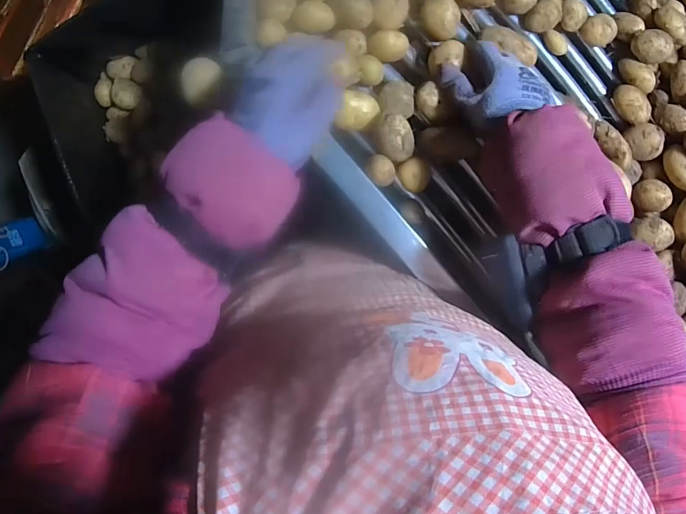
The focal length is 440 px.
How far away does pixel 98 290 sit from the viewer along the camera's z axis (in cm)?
24.4

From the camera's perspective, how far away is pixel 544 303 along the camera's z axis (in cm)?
28.9

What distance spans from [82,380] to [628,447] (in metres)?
0.309

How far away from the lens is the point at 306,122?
0.298 meters

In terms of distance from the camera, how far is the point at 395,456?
13.1 centimetres

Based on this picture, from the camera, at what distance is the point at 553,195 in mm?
278

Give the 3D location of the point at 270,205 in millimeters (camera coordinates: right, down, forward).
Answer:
(-48, -34, 288)

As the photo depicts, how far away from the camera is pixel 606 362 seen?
0.237 m

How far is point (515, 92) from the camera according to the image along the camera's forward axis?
0.326 metres

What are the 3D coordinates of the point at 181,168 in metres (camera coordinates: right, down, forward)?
(-0.103, -0.056, 0.263)

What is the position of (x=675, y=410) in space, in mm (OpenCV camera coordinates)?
(194, 92, 190)

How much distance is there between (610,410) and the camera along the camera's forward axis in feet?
0.717

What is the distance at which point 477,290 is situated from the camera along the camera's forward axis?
39.2 cm
